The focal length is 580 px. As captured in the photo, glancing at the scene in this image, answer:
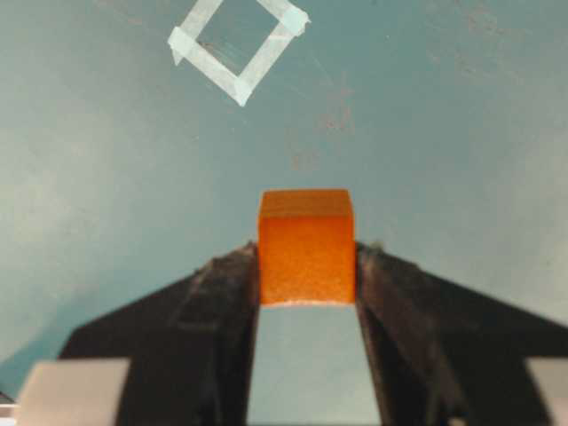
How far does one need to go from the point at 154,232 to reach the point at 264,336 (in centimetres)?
11.1

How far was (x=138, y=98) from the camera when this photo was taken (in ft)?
1.220

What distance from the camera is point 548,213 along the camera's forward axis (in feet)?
1.212

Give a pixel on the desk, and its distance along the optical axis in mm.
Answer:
[444,133], 358 mm

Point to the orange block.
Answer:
[306, 244]

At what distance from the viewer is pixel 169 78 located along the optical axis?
364 millimetres

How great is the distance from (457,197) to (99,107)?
0.240 m

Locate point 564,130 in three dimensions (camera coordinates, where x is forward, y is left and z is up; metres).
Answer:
(0.350, -0.172, 0.056)

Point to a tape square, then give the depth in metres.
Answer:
(238, 45), 0.352 metres

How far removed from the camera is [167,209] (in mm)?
399

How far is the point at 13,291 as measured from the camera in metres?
0.439

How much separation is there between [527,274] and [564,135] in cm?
9.5

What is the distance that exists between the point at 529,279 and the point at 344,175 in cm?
14.3

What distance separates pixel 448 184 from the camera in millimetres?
370

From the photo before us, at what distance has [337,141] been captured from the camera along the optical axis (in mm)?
368

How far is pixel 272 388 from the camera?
0.445 metres

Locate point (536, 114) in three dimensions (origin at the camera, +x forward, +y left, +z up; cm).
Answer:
(34.8, -15.5, 6.6)
